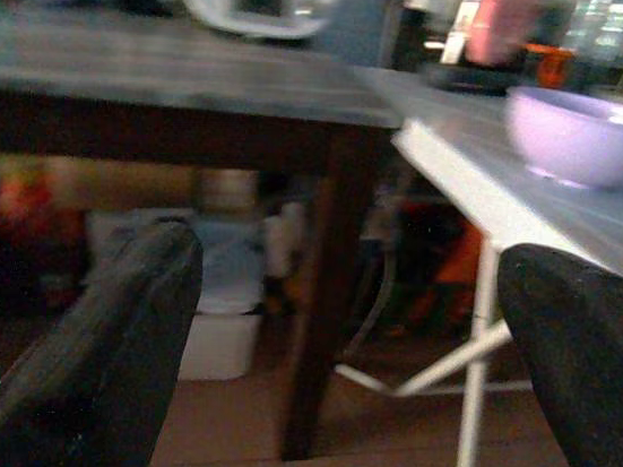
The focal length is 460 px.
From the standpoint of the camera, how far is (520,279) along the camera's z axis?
0.301 ft

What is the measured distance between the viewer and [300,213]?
1.14m

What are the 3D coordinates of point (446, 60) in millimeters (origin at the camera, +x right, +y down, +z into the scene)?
(256, -329, 856)

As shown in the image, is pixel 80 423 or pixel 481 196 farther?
pixel 481 196

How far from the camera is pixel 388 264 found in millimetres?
1003

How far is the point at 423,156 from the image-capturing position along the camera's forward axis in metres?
0.50

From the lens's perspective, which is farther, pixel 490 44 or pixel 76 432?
pixel 490 44

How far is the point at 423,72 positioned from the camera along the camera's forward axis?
2.471 feet

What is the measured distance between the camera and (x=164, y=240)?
8.8 cm

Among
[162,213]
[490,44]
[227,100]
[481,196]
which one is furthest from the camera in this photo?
[162,213]

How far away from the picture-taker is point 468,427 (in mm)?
731

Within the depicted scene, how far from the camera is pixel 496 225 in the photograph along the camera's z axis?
1.225 feet

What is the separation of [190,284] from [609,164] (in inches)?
14.72

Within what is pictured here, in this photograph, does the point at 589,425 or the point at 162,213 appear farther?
the point at 162,213

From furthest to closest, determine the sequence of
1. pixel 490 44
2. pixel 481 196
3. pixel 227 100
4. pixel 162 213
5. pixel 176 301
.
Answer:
pixel 162 213 > pixel 490 44 > pixel 227 100 > pixel 481 196 > pixel 176 301

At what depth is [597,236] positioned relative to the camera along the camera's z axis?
30.5 cm

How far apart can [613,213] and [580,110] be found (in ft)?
0.47

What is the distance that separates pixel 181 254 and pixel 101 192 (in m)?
1.01

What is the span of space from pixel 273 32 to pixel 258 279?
1.575ft

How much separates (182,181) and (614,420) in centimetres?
102.7

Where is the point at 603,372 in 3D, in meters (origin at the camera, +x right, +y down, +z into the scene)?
(0.044, 0.021, 0.067)

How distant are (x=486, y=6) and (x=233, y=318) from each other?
0.75m

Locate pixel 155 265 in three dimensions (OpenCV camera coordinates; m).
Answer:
(-0.027, 0.005, 0.079)
